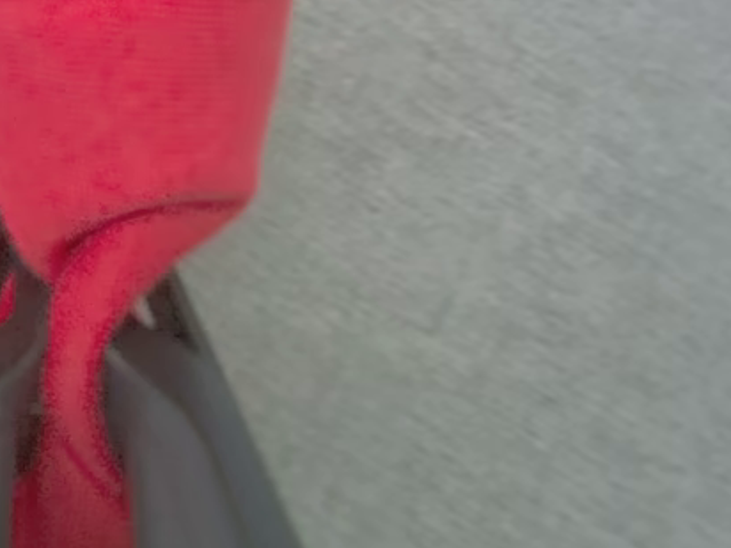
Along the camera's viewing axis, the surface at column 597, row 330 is 203 millimeters out.
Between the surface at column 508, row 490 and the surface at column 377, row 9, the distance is 102 millimeters.
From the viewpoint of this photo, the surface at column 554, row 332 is 199 millimeters away.
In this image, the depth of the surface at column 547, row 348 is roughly 198 millimeters.
